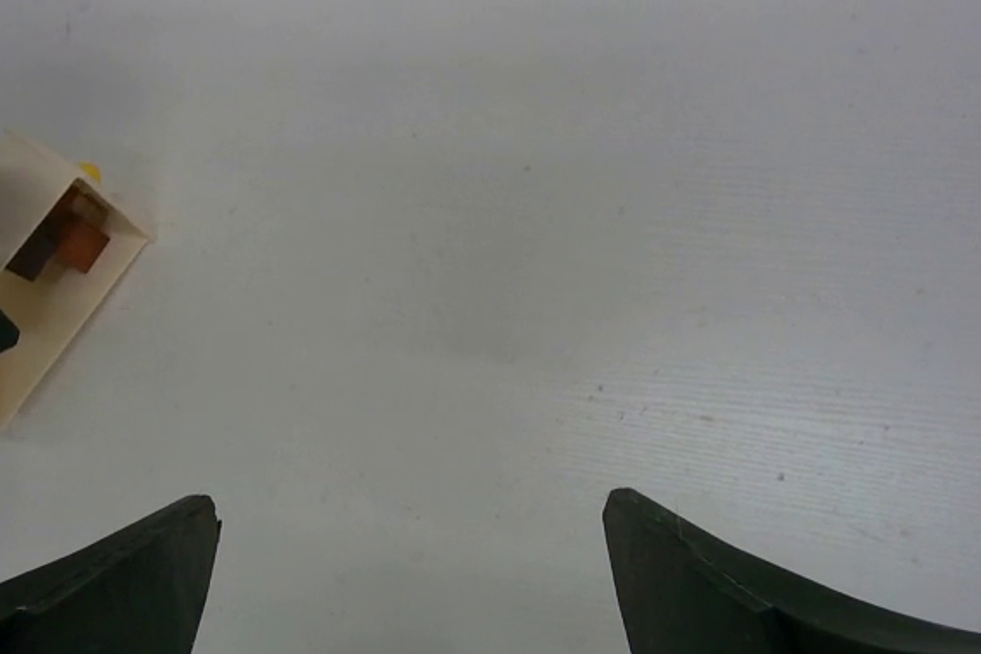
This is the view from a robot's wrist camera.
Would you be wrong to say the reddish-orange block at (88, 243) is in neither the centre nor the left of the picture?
Yes.
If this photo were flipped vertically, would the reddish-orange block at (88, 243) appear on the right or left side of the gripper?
Left.
